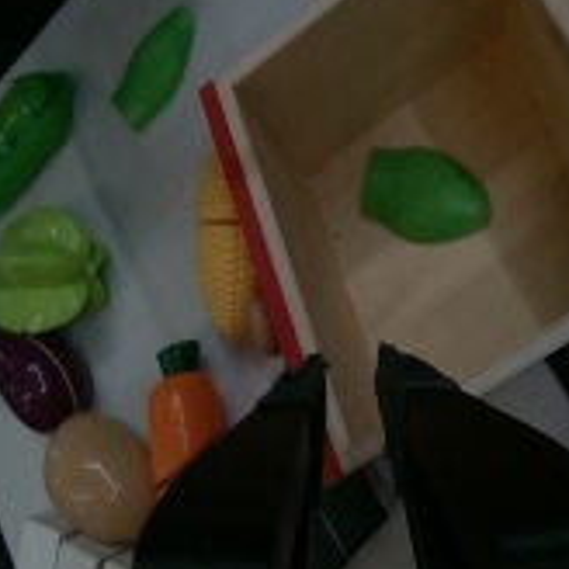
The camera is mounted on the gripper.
Question: I want to know how far the surface at 407,282 is from the camera. Give it in meters.
Answer: 0.255

Question: What's the camera's distance to the surface at 421,91? Give it in meters.
Answer: 0.263

Question: How far is the surface at 29,414 to the surface at 407,282? Give it in meters.
Answer: 0.194

Question: I want to know how far the surface at 29,414 is from the camera. Give it in meters.
Answer: 0.280

Question: How far from the camera would you say the surface at 116,404 is? Give it in meters.
Answer: 0.302

